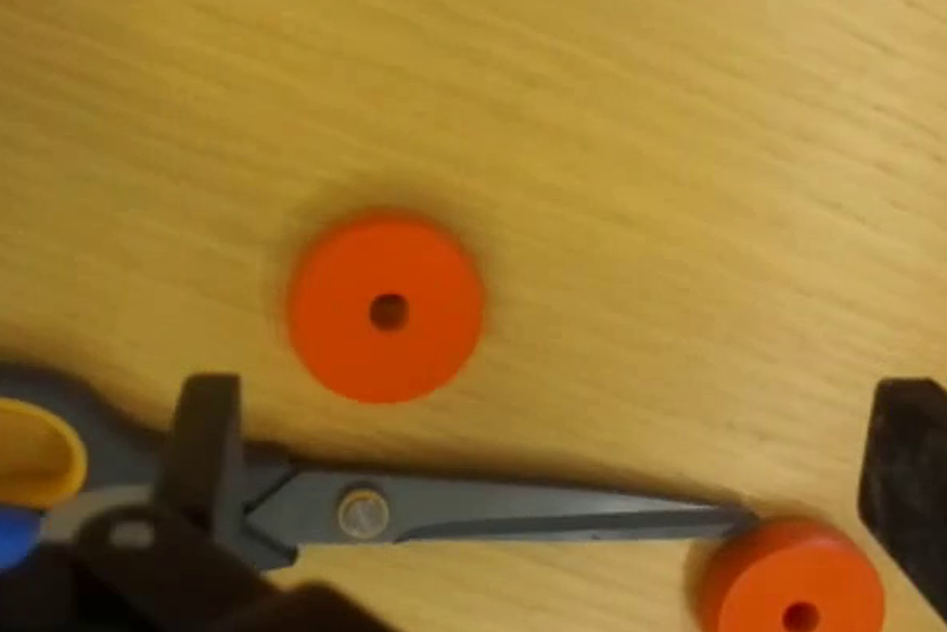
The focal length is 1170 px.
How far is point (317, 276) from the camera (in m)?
0.212
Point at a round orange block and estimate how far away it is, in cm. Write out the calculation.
Pixel: (788, 586)
Edges: (701, 596), (884, 596)
Apparent span = 884 - 701 = 183 px
Actual span ~ 3.7 cm
Depth = focal length * actual span / apparent span = 1170 * 3.7 / 183 = 23.7 cm
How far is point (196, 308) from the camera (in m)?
0.223
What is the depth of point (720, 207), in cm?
22.4
